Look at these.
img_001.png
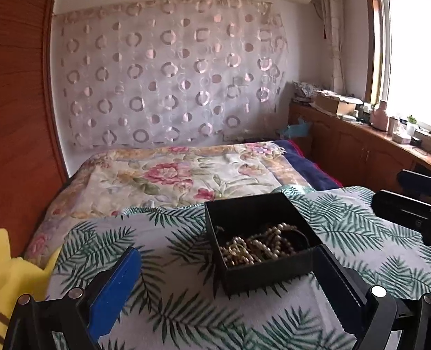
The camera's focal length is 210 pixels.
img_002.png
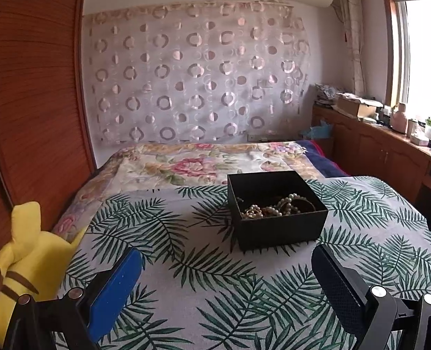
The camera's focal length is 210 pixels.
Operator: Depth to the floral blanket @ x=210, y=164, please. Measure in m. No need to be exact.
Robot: 1.3 metres
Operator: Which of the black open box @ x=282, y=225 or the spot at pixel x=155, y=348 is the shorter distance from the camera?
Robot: The spot at pixel x=155, y=348
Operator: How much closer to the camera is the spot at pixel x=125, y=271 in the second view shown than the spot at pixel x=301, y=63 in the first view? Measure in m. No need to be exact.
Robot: 1.9 metres
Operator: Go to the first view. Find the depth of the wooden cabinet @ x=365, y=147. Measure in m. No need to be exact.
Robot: 1.2 metres
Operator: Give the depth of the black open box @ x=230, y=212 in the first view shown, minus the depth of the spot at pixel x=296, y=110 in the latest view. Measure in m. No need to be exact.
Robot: -1.8 metres
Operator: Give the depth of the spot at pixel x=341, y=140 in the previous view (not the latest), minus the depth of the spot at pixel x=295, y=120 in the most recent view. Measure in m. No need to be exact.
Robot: -0.7 metres
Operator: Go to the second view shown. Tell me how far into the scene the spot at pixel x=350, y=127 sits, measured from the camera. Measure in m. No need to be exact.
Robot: 1.6 metres
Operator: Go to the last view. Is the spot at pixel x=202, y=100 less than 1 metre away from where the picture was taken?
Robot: No
